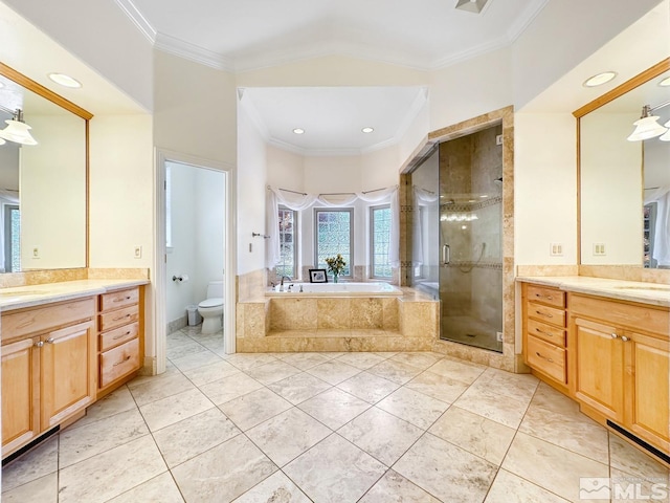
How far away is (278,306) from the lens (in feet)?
10.1

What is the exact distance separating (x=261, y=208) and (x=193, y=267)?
143 centimetres

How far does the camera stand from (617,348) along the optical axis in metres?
1.50

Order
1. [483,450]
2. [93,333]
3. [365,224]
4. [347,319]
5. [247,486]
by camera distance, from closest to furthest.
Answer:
[247,486], [483,450], [93,333], [347,319], [365,224]

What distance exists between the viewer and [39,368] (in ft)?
4.66

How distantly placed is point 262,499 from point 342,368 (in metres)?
1.34

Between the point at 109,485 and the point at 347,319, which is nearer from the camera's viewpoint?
the point at 109,485

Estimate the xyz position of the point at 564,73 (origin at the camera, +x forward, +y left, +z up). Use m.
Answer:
(1.82, -1.59, 1.23)

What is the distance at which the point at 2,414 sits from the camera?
4.10ft

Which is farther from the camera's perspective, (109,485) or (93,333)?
(93,333)

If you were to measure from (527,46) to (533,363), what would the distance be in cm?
257

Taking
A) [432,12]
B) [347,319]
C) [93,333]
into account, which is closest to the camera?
[93,333]

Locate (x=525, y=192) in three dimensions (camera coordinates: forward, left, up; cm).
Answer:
(230, -166, 52)

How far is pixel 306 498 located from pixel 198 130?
114 inches

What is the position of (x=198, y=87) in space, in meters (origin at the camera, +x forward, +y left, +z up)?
(2.54, 1.32, 1.58)

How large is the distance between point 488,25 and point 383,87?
0.98 m

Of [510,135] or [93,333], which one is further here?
[510,135]

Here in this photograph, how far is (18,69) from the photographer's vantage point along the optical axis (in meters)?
1.70

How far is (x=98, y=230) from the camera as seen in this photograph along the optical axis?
2.29 meters

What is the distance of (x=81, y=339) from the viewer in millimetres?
1672

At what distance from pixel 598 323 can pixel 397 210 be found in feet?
8.68

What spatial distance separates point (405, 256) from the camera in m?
3.95

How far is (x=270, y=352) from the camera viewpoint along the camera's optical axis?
278cm
